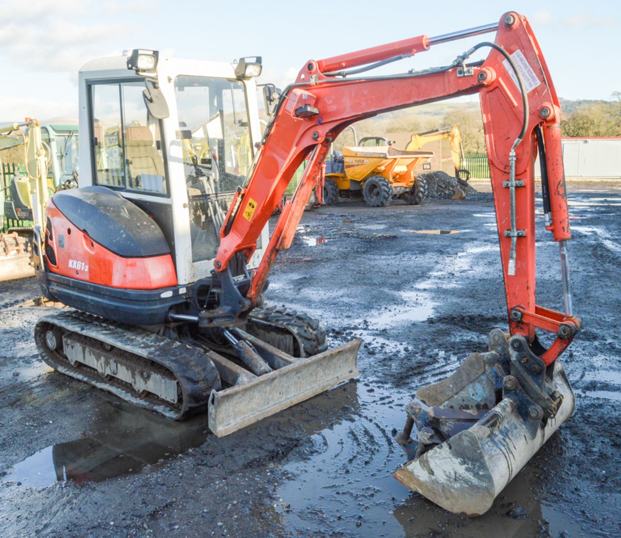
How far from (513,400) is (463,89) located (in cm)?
193

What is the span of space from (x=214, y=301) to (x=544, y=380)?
272 centimetres

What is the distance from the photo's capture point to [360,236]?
1416 centimetres

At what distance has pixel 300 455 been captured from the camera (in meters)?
4.22

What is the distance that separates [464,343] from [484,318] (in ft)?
3.44

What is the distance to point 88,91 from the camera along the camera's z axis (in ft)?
17.5

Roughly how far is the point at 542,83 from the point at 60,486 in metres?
3.87

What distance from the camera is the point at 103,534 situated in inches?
133

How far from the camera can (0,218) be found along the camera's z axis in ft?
41.8

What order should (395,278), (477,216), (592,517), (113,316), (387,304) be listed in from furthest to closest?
(477,216) > (395,278) > (387,304) > (113,316) > (592,517)

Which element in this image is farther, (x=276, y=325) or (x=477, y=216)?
(x=477, y=216)

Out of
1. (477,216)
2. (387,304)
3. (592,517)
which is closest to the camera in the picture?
(592,517)

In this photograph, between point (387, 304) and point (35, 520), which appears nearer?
point (35, 520)

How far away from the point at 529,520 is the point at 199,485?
6.55 feet

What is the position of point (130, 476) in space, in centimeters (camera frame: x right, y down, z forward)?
(-119, 137, 398)

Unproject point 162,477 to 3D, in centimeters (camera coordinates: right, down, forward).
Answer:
(-97, 137, 396)

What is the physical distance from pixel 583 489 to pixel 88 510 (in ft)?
9.85

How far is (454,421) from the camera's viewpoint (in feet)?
12.4

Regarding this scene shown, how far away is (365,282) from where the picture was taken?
376 inches

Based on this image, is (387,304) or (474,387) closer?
(474,387)

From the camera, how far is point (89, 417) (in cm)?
490

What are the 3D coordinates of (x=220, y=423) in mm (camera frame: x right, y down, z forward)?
(-662, 1138, 4438)

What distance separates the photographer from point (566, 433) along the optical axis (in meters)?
4.38
